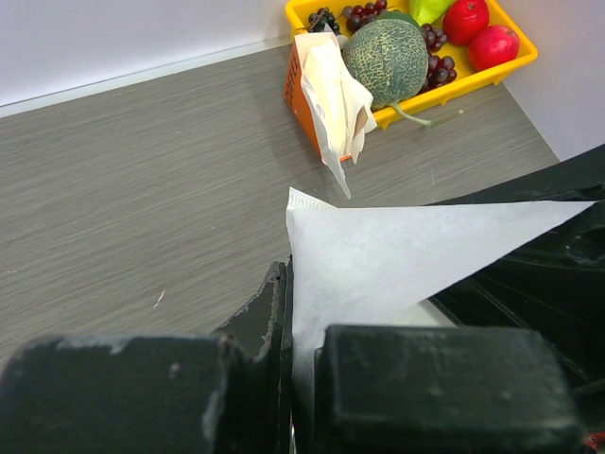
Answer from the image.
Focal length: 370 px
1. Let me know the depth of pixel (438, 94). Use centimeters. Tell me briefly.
In this image, the depth of pixel (438, 94) is roughly 56.2 centimeters.
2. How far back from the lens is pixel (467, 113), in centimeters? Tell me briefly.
Pixel (467, 113) appears at a camera distance of 63.7 centimeters.
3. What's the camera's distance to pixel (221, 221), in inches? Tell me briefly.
From the lens, pixel (221, 221) is about 19.9 inches away.
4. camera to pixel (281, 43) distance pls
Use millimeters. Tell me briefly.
Measured from the camera, pixel (281, 43) is 636 millimeters away.
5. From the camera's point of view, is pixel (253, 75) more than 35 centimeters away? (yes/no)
Yes
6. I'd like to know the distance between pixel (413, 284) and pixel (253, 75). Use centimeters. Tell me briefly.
Pixel (413, 284) and pixel (253, 75) are 58.0 centimeters apart.
